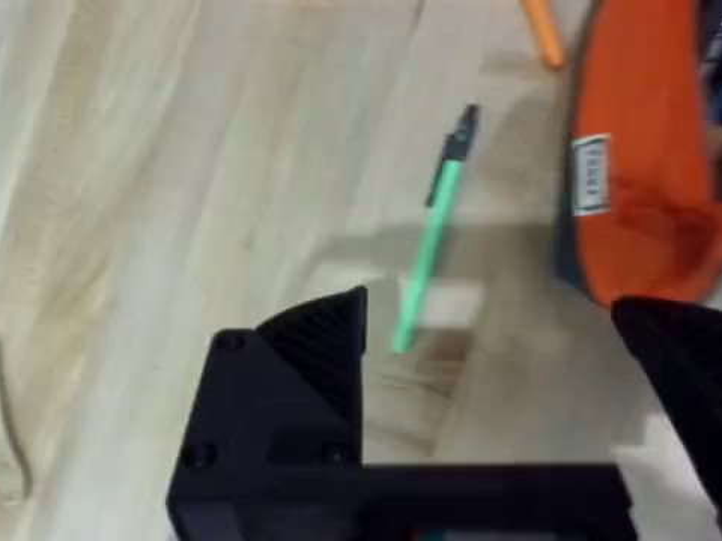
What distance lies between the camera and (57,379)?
1.185ft

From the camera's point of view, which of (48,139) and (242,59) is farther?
(48,139)

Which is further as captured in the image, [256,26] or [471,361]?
[256,26]

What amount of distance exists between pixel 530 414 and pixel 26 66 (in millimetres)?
397

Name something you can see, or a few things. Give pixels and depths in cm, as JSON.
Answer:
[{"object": "green pen", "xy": [426, 257], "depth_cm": 30.8}]

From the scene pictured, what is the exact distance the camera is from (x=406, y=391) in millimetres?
313

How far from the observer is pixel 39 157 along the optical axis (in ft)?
1.224

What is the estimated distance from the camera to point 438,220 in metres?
0.308

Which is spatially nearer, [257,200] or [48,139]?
[257,200]

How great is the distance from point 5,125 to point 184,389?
0.224 metres

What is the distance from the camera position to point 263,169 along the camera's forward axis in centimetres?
33.9

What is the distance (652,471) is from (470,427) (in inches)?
3.74

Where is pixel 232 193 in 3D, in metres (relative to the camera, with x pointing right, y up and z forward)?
(-0.080, 0.048, 0.343)

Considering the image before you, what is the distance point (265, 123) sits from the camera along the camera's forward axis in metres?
0.341

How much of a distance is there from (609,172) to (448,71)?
119 mm

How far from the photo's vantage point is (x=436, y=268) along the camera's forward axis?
313 millimetres

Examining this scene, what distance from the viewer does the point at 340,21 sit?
0.335 meters

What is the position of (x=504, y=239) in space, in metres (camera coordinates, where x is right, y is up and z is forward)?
(0.081, 0.017, 0.307)
